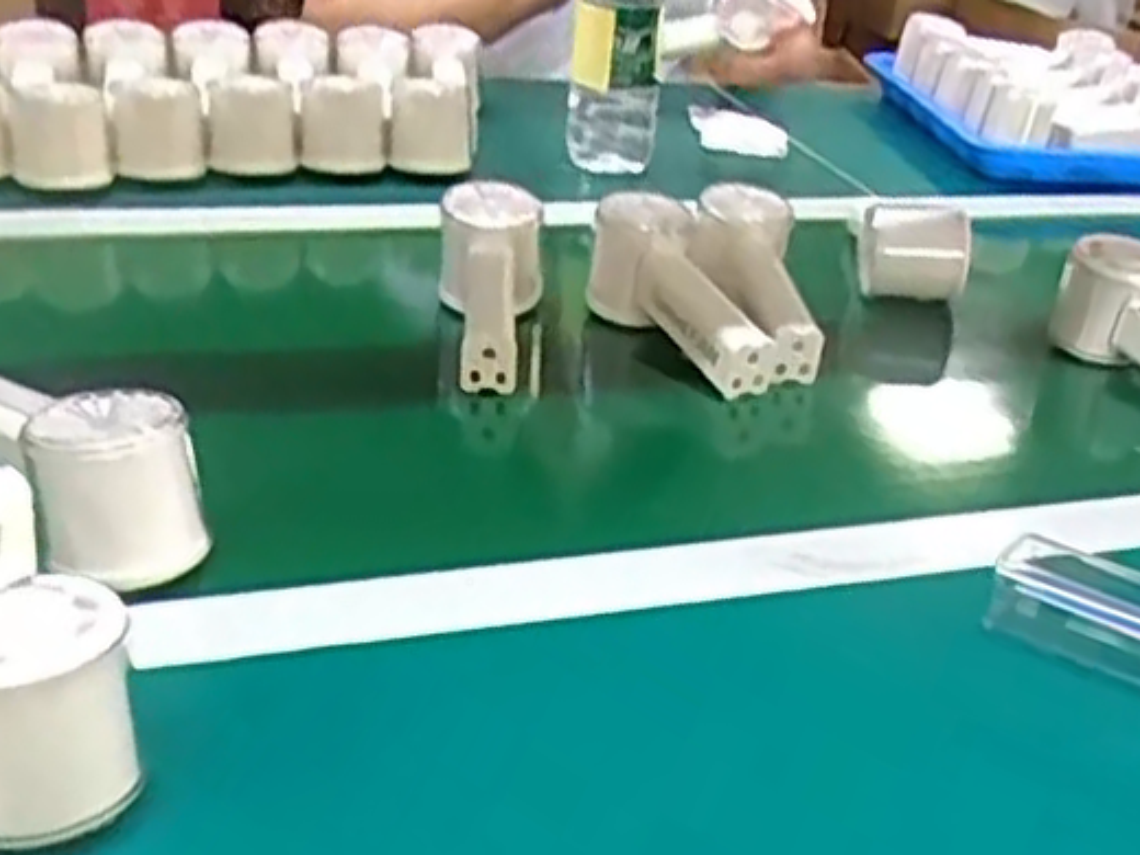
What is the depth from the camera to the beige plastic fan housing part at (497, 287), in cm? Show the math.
Edges: (494, 181), (487, 392)
True size across the view ≈ 11.3 cm
Apparent size = √((494 − 487)² + (392 − 181)²) = 211 px
Focal length ≈ 1380 px
Depth = focal length × true size ÷ apparent size = 1380 × 11.3 ÷ 211 = 73.9 cm
